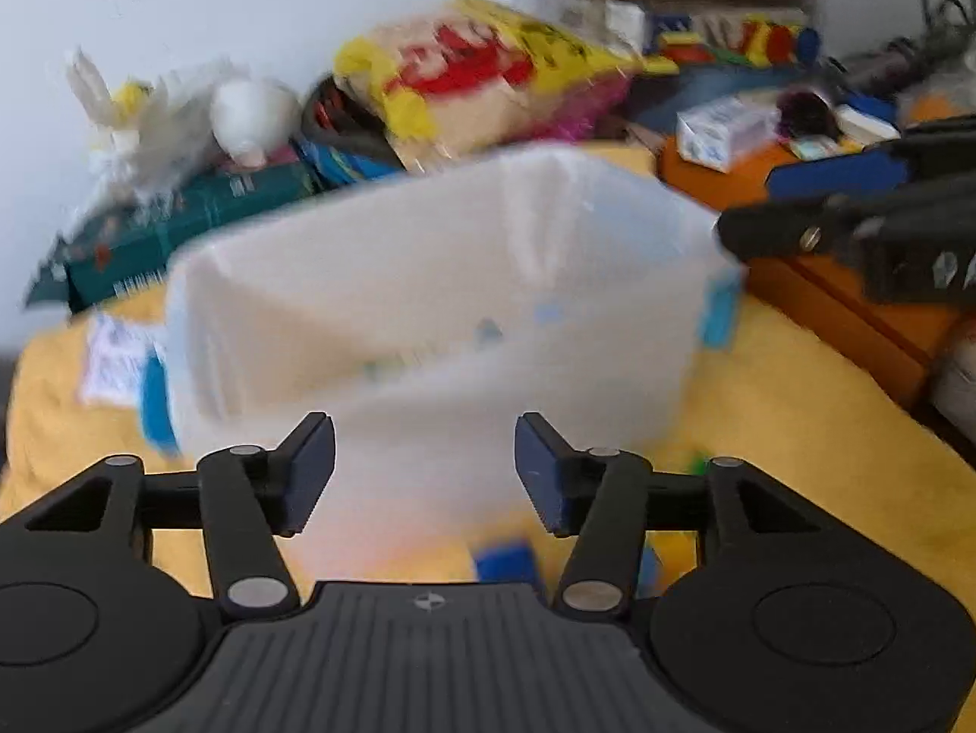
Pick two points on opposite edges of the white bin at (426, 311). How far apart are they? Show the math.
True span: about 21.1 cm
Edges: (397, 180), (511, 513)
Span in pixels = sqrt((511 - 397)^2 + (513 - 180)^2) = 352 px
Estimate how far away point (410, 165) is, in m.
0.487
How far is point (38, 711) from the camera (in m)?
0.035
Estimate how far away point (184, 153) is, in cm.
55.7
